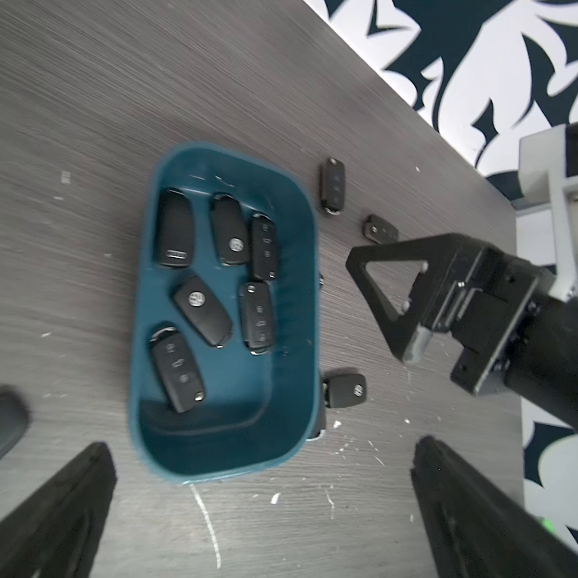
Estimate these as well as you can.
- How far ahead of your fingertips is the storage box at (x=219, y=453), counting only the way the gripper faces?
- Depth-wise, along the approach, the storage box at (x=219, y=453) lies in front of the fingers by 11.3 centimetres.
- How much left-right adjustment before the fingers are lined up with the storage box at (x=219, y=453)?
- Centering the tool tip on the storage box at (x=219, y=453) calls for a sideways translation of 3.2 centimetres to the left.
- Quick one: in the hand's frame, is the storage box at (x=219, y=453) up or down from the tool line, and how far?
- For the arm to point straight at the storage box at (x=219, y=453), its up/down shift in the gripper's frame is 14.9 centimetres down.
